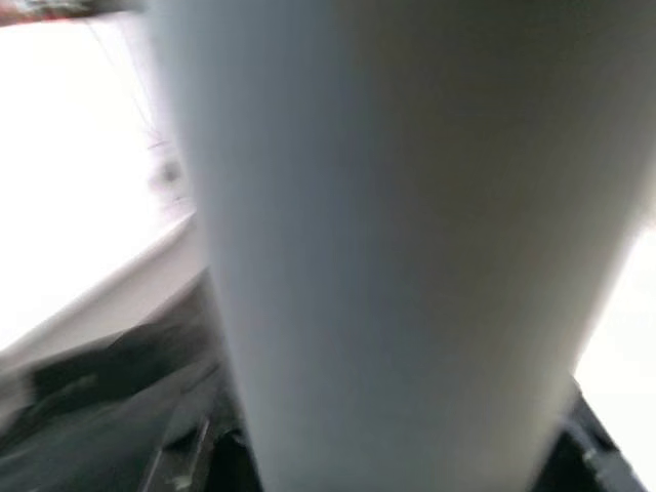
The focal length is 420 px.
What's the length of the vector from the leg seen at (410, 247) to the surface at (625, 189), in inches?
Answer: 1.0
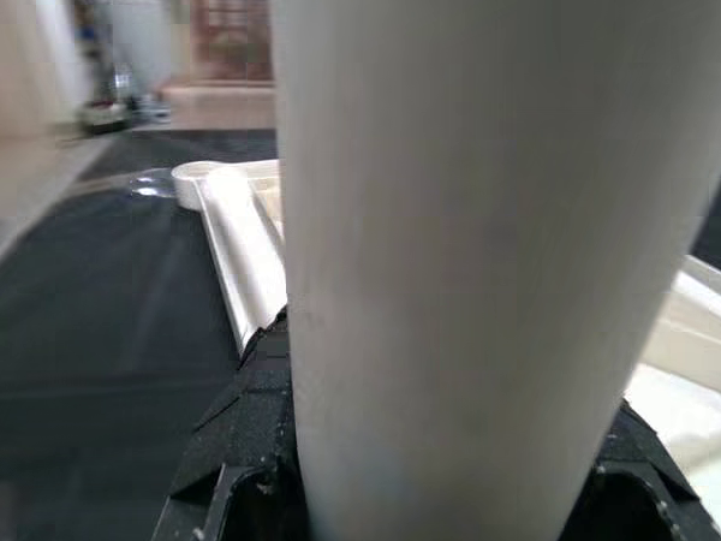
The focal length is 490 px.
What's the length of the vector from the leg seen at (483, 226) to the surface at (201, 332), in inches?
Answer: 9.3
